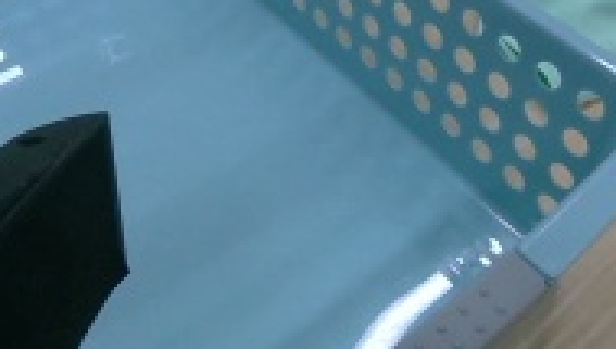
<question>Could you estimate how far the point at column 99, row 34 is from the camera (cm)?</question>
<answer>approximately 32 centimetres</answer>
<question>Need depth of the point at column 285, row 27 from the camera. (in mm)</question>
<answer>approximately 314 millimetres</answer>
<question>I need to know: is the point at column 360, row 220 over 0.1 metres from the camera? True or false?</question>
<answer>true</answer>
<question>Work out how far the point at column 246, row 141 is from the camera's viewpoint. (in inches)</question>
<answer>approximately 11 inches</answer>
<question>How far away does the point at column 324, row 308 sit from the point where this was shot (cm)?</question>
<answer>approximately 23 centimetres</answer>
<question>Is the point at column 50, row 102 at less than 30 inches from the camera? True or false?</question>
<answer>true</answer>
